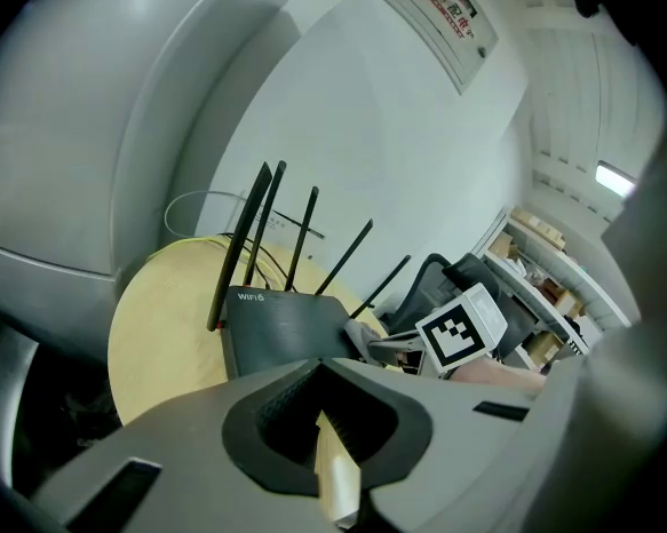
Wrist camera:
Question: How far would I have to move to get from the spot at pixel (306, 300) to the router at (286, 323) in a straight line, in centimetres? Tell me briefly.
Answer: About 7.9 centimeters.

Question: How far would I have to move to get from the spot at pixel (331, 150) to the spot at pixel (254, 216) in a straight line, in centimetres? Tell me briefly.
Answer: It's about 43.9 centimeters.

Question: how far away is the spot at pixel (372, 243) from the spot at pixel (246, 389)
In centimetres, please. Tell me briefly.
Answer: Around 72.1 centimeters, point to point.

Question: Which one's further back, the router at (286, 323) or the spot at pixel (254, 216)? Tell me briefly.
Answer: Farther: the router at (286, 323)

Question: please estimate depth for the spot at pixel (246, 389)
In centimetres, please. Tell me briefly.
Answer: I'd say 6.3 centimeters.

